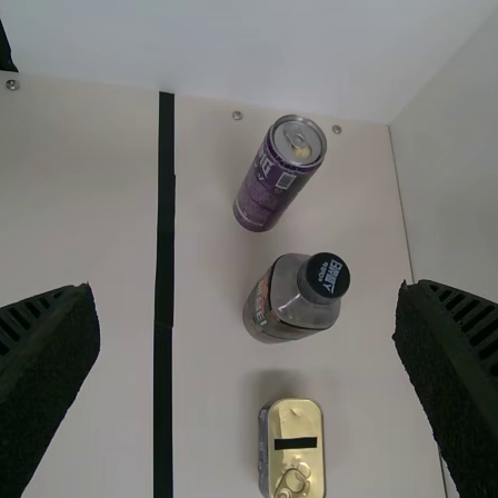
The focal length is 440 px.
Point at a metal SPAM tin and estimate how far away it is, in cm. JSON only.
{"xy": [301, 428], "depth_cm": 41.8}
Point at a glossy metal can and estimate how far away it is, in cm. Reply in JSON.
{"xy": [276, 183], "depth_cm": 41.2}
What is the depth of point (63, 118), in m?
0.490
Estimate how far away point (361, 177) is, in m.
0.594
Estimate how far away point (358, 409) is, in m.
0.490
